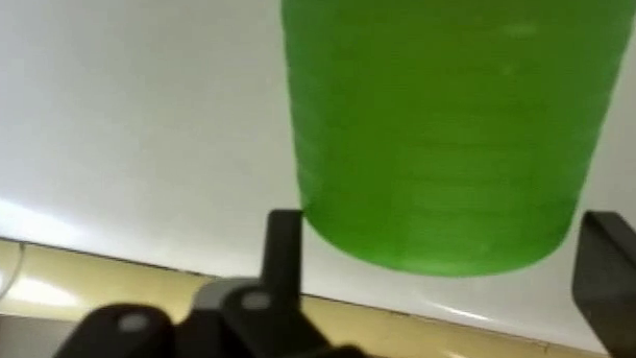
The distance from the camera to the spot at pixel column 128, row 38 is 0.189 m.
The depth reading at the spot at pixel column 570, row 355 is 0.292 m.
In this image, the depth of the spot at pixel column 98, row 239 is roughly 0.205 m.
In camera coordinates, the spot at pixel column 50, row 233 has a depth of 0.197 m.
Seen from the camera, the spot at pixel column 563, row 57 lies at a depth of 0.110 m.
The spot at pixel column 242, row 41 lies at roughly 0.212 m from the camera.
